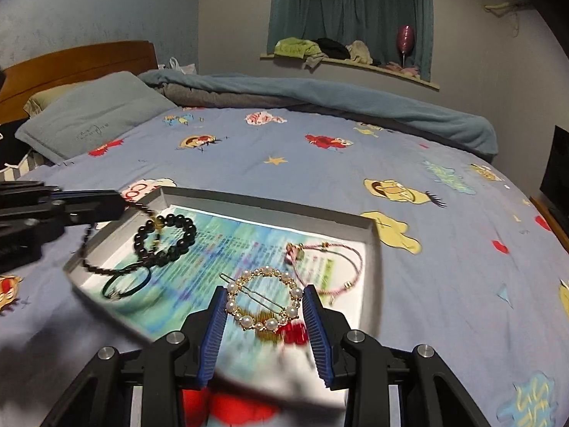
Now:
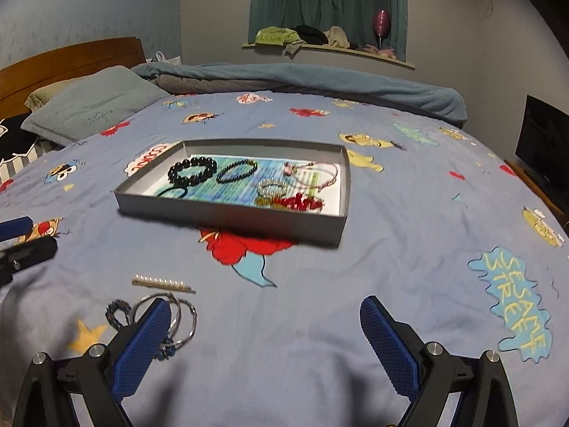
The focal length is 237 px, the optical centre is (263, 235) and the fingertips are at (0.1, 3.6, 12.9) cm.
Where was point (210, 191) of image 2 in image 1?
[179, 282]
